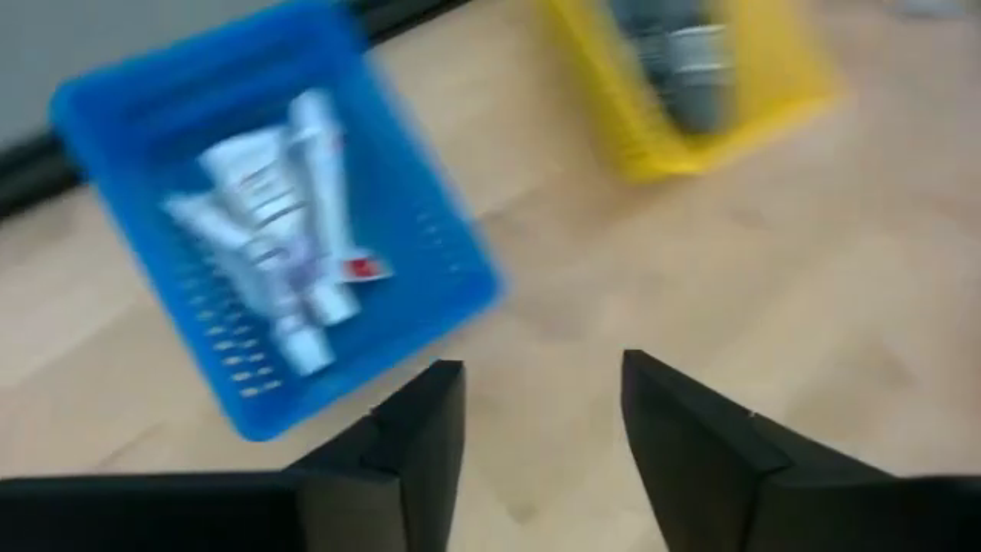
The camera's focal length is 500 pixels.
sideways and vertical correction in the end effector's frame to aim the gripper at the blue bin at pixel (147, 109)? 15.5 cm left and 5.3 cm up
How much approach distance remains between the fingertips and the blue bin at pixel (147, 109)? about 11.9 cm
